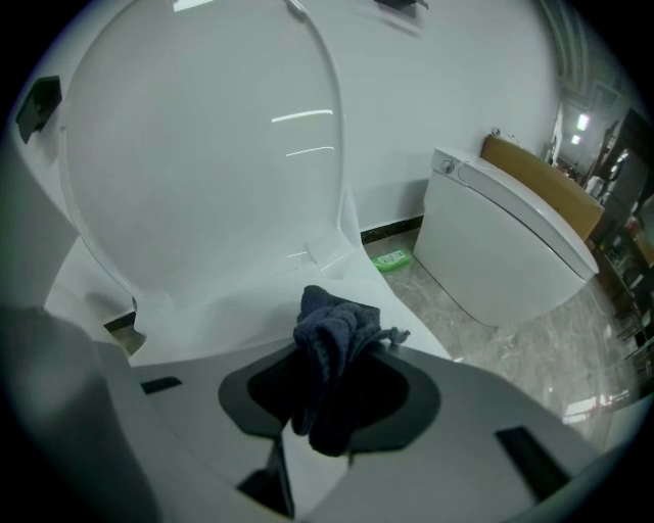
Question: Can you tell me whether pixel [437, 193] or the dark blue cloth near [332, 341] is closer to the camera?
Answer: dark blue cloth near [332, 341]

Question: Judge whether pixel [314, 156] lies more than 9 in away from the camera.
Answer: nope

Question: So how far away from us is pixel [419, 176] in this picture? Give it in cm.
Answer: 62.6

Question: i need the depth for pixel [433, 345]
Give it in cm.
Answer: 11.2

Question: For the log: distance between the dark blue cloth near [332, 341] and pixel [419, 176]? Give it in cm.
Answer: 83.3

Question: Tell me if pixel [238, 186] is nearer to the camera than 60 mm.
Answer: nope

